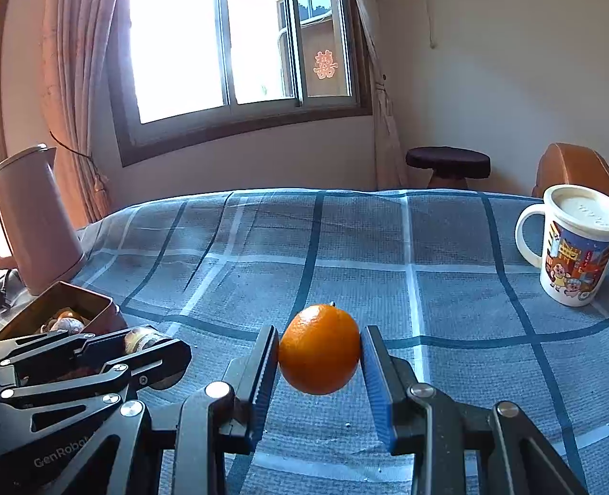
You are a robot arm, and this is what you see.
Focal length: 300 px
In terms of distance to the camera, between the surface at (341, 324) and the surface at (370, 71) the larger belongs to the surface at (370, 71).
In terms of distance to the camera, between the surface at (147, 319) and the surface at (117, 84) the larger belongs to the surface at (117, 84).
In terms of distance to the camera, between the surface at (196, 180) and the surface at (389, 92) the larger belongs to the surface at (389, 92).
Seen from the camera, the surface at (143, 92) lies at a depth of 1042 mm.
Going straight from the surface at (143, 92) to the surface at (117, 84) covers 174 mm.
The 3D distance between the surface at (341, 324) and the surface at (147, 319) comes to 235 mm.
